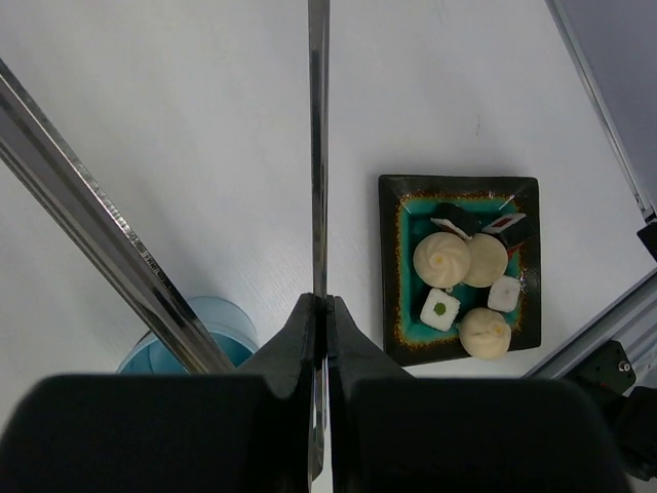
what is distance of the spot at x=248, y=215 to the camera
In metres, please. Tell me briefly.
The spot at x=248, y=215 appears at a camera distance of 0.412 m.
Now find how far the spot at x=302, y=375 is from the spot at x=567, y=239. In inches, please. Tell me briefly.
distance from the spot at x=567, y=239 to the spot at x=302, y=375 is roughly 21.4 in
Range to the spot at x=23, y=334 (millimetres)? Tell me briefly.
Relative to the camera, the spot at x=23, y=334 sits at a depth of 360 mm.
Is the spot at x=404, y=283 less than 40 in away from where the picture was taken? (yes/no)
Yes
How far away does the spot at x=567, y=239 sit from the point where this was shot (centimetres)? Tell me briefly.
Relative to the camera, the spot at x=567, y=239 sits at a depth of 51.7 cm.
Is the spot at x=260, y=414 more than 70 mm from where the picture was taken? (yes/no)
No
